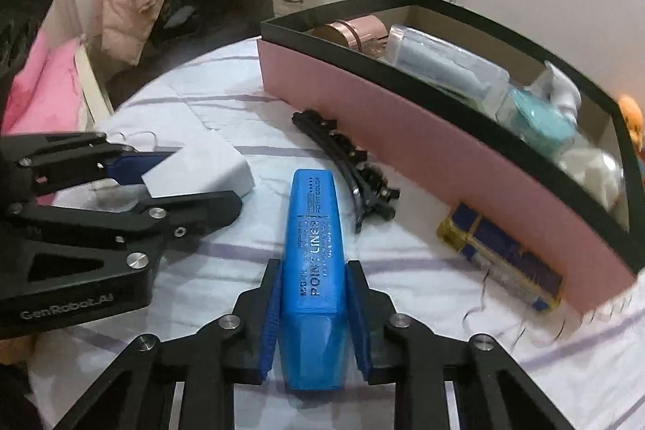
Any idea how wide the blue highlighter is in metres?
0.025
